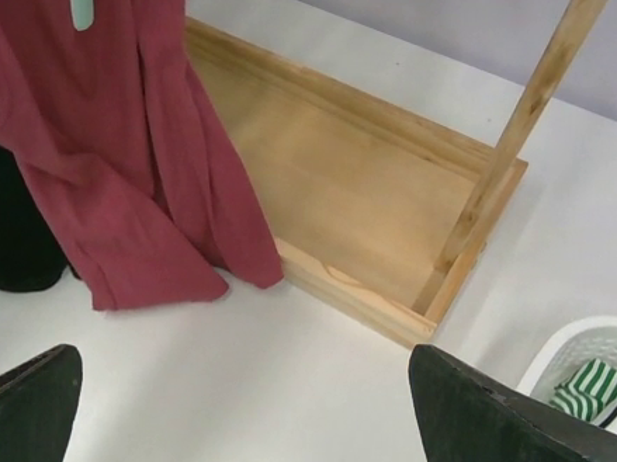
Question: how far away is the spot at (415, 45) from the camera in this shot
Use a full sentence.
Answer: From the viewpoint of this photo, the spot at (415, 45) is 78.7cm away.

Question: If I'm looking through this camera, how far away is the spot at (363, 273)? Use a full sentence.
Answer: From the viewpoint of this photo, the spot at (363, 273) is 60.0cm away.

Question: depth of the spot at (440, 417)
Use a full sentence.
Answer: The estimated depth of the spot at (440, 417) from the camera is 12.6cm.

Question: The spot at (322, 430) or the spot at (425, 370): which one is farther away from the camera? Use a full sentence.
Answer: Of the spot at (322, 430) and the spot at (425, 370), the more remote from the camera is the spot at (322, 430).

